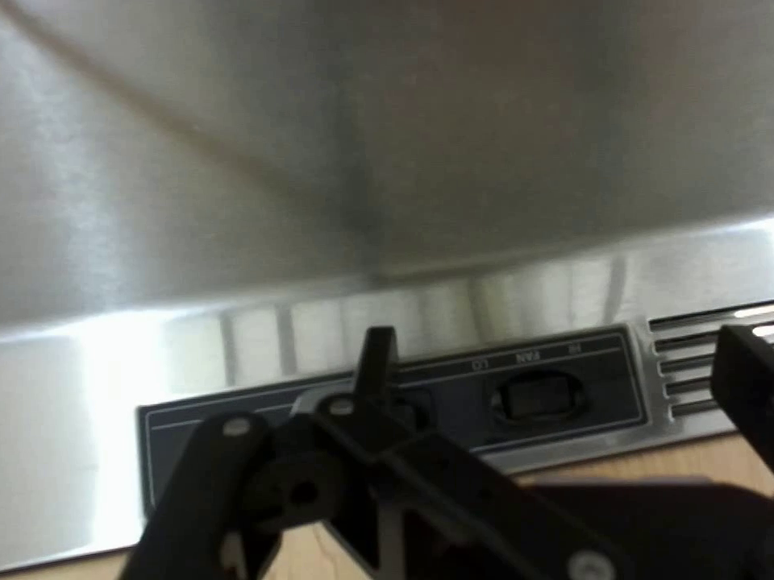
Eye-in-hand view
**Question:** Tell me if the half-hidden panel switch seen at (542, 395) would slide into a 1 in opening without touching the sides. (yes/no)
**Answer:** Yes

